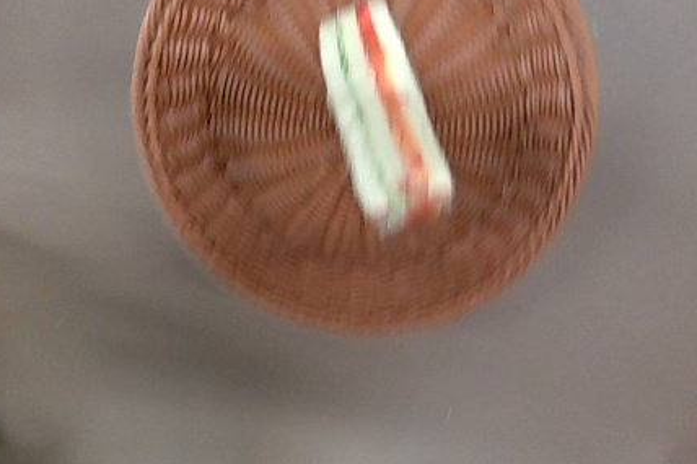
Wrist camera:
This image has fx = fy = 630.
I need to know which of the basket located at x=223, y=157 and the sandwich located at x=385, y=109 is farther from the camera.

basket

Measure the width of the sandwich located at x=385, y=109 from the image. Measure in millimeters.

53

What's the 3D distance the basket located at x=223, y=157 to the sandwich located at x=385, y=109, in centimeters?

15.4

